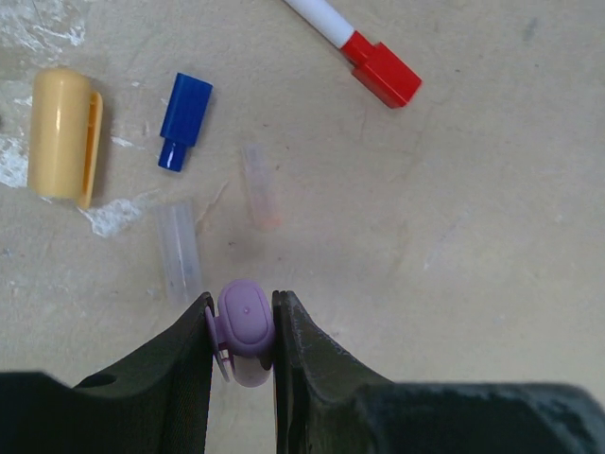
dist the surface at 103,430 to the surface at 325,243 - 5.4 inches
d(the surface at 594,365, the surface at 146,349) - 10.4 inches
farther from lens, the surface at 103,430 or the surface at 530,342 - the surface at 530,342
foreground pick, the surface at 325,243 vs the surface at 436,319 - the surface at 325,243
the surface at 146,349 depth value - 3.3 inches
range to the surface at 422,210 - 7.4 inches
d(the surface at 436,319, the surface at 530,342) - 2.5 inches
